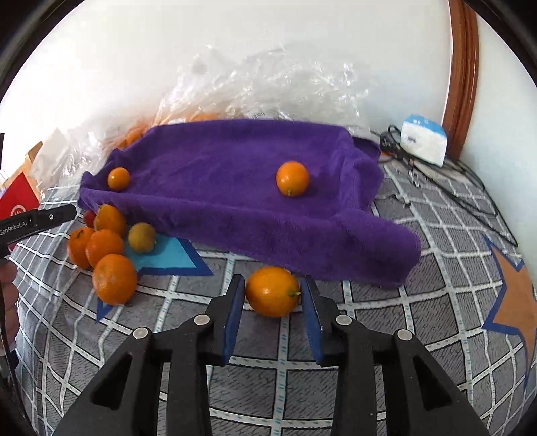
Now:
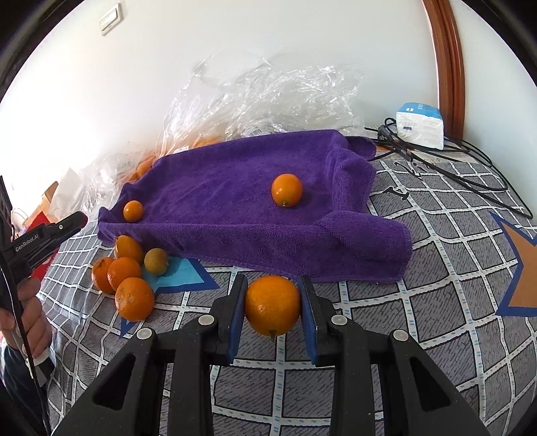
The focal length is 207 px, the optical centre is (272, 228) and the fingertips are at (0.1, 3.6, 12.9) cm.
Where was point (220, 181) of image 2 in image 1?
[218, 160]
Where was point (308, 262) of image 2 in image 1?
[315, 257]
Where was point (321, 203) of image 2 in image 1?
[326, 198]
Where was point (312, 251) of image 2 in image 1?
[322, 246]
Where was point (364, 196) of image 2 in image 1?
[370, 198]
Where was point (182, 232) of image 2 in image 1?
[177, 210]
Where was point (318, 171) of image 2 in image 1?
[323, 165]
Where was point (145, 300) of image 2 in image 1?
[128, 281]
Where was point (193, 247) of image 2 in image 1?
[185, 227]
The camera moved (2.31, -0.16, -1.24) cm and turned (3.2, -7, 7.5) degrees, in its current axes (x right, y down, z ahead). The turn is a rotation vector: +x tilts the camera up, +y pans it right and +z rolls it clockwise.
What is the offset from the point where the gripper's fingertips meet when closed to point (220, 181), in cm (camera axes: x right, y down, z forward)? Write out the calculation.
Same point in image 1: (218, 160)
Lens distortion: too large to triangulate
Estimated depth: about 28.4 cm
Right of the camera: about -7.5 cm
Down from the camera: about -6.7 cm
Offset = (right, down, depth) - fingertips = (-7.5, -6.7, 28.4) - (0.1, 3.6, 12.9) = (-7.6, -10.3, 15.5) cm
Would closing now pinch that exact spot? no
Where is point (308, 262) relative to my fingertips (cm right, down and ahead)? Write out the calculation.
Same point in image 1: (315, 257)
Lens distortion: small
Without the rotation = (315, 257) rotated by (-3.2, 7, -7.5) degrees = (347, 262)
Disparity in x = 347 - 308 = 39 px
Pixels from centre = 347 - 272 = 75 px
Depth = (focal length * move right - pixels from centre * move ahead) / disparity = (207 * 2.31 - 75 * (-1.24)) / 39 = (478.17 - (-93)) / 39 = 571.17 / 39 = 14.6 cm
Right of the camera = (x - centre x) * depth / focal length = (308 - 272) * 14.6 / 207 = 2.5 cm
Down from the camera = (y - centre y) * depth / focal length = (262 - 228) * 14.6 / 207 = 2.4 cm
Offset = (right, down, depth) - fingertips = (2.5, 2.4, 14.6) - (0.1, 3.6, 12.9) = (2.4, -1.2, 1.7) cm
Would closing now pinch that exact spot? no
